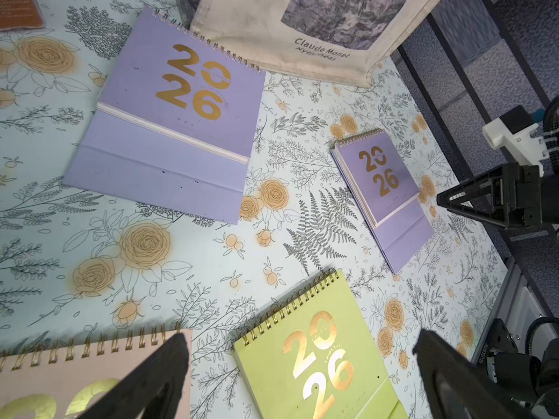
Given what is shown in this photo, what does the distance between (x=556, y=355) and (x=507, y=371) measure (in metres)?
0.071

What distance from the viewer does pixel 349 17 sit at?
0.306 m

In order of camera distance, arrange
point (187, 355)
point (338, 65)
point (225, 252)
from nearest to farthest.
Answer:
point (187, 355) < point (225, 252) < point (338, 65)

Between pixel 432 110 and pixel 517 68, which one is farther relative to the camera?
pixel 432 110

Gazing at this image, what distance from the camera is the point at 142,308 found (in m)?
0.216

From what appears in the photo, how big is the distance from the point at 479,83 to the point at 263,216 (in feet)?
1.935

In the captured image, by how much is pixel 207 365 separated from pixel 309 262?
14.7 centimetres

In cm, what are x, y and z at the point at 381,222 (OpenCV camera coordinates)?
(16.3, 1.9, 36.0)

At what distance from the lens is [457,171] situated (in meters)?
0.584

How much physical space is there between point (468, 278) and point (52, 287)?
0.610 meters

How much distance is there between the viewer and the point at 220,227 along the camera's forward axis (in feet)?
0.875

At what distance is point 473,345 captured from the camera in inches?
15.30

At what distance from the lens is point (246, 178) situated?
0.982 feet

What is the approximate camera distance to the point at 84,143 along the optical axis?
23.3 cm

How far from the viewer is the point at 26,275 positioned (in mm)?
195

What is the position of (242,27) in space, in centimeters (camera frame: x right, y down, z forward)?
(-4.6, -22.2, 30.9)

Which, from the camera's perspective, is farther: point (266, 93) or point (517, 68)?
point (517, 68)
